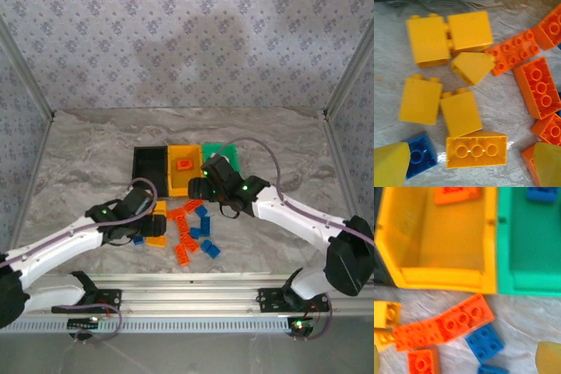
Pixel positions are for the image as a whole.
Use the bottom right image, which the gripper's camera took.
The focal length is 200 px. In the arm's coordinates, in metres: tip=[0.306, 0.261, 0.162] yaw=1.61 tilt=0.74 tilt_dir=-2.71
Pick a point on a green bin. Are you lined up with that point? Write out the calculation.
Green bin: pixel (556, 265)
Going straight down, the gripper lands at: (496, 336)
Error right in the image ≈ 0.068 m
Error up in the image ≈ 0.074 m
Image right, in the arm's axes = (cos(yaw), sin(yaw)) = (cos(1.61), sin(1.61)) = (-0.039, 0.999)
Image up, in the arm's axes = (-sin(yaw), cos(yaw)) = (-0.999, -0.039)
Move = error right * image right + error up * image up = 0.068 * (-0.039, 0.999) + 0.074 * (-0.999, -0.039) = (-0.077, 0.065) m
Target = tip + move = (0.306, 0.261) + (-0.077, 0.065) = (0.229, 0.326) m
Length of the move = sqrt((-0.077)^2 + 0.065^2) = 0.101 m
Lined up (within 0.02 m)? 0.101 >= 0.02, so no
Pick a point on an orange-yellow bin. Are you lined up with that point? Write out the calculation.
Orange-yellow bin: pixel (439, 237)
Going straight down, the gripper lands at: (496, 336)
Error right in the image ≈ -0.068 m
Error up in the image ≈ 0.128 m
Image right, in the arm's axes = (cos(yaw), sin(yaw)) = (cos(1.61), sin(1.61)) = (-0.039, 0.999)
Image up, in the arm's axes = (-sin(yaw), cos(yaw)) = (-0.999, -0.039)
Move = error right * image right + error up * image up = -0.068 * (-0.039, 0.999) + 0.128 * (-0.999, -0.039) = (-0.125, -0.073) m
Target = tip + move = (0.306, 0.261) + (-0.125, -0.073) = (0.181, 0.188) m
Length of the move = sqrt((-0.125)^2 + (-0.073)^2) = 0.145 m
Lined up (within 0.02 m)? 0.145 >= 0.02, so no
